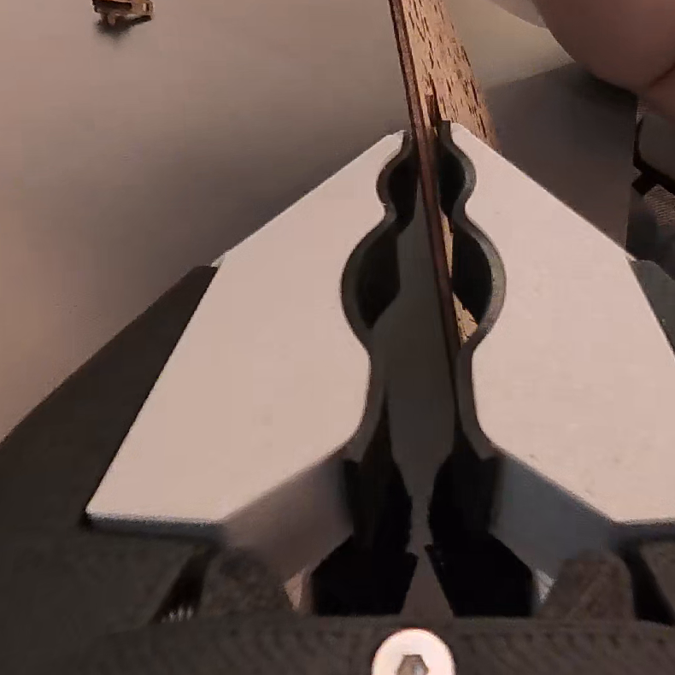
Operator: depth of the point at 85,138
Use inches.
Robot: Its depth is about 10.8 in.
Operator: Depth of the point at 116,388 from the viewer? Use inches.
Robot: Roughly 3.3 in.
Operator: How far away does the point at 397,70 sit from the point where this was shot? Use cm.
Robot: Maybe 33.1 cm.
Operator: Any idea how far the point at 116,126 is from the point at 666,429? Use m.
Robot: It comes to 0.260 m.
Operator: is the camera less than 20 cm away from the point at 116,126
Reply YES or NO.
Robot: NO
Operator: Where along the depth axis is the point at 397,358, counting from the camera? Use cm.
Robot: Close to 28.1 cm.
